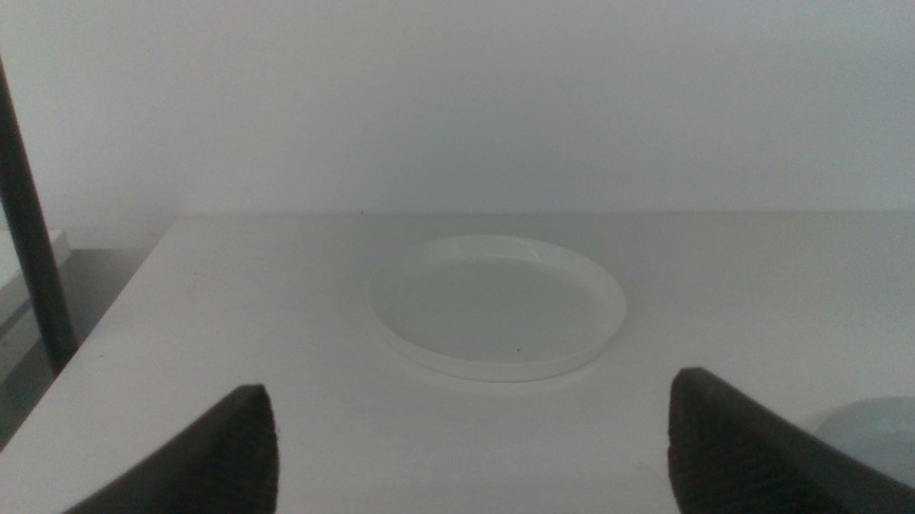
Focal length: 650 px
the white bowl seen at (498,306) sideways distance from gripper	right 27mm
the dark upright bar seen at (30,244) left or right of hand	left
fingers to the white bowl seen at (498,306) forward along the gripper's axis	336mm
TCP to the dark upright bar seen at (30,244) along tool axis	279mm
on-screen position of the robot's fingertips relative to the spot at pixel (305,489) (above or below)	above
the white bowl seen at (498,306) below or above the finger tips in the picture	above
